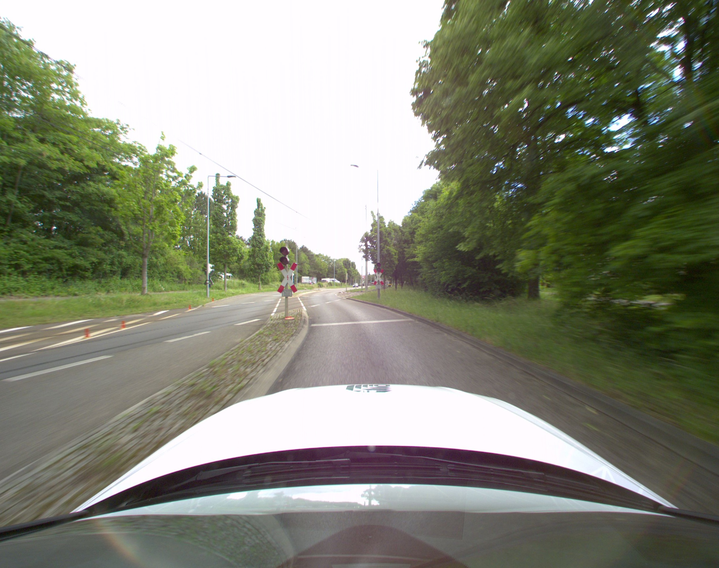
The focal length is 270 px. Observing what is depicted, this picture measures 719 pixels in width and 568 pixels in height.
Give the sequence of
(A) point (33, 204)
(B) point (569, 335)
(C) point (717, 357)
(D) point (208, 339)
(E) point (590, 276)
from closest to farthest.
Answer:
(C) point (717, 357) < (E) point (590, 276) < (B) point (569, 335) < (D) point (208, 339) < (A) point (33, 204)

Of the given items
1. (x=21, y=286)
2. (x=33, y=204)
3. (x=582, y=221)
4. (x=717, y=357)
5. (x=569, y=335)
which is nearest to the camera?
(x=717, y=357)

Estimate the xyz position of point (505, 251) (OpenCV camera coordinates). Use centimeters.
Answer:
(511, -109, 975)

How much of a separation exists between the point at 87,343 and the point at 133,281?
18088 millimetres

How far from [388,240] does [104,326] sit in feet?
72.8

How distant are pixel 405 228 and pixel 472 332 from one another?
32.8 meters

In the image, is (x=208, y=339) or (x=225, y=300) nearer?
(x=208, y=339)

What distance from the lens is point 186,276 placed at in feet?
99.1

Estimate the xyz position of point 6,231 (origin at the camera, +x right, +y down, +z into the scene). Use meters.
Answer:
(-19.86, -2.79, 14.94)

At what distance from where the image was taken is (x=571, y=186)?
12.9 ft

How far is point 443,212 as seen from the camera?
8052 mm

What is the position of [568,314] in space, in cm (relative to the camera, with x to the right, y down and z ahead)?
(470, 73, 619)

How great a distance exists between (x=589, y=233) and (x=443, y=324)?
484 centimetres

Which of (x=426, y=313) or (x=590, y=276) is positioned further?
(x=426, y=313)

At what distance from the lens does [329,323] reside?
1030 cm

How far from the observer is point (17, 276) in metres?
14.3

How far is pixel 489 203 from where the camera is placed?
6448 millimetres

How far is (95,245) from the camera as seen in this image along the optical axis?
18.3 meters

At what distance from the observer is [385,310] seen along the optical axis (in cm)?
1445

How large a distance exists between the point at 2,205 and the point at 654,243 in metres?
26.8

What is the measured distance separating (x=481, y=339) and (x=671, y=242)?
151 inches

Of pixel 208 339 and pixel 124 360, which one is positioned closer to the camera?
pixel 124 360

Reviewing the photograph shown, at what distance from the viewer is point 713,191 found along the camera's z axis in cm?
320
